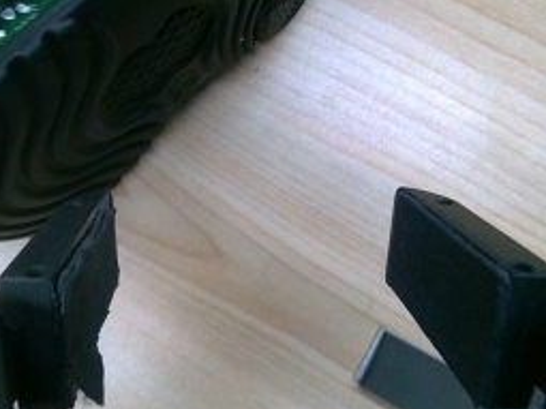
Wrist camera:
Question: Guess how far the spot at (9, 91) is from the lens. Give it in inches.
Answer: About 3.5 inches

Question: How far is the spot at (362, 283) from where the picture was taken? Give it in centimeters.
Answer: About 16.9 centimeters

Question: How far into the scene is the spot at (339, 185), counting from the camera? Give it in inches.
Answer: About 6.8 inches

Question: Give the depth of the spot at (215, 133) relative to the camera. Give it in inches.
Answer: About 6.7 inches

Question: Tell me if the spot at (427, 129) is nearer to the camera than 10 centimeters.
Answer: No

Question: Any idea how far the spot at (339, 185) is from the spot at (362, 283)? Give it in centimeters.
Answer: About 3.6 centimeters

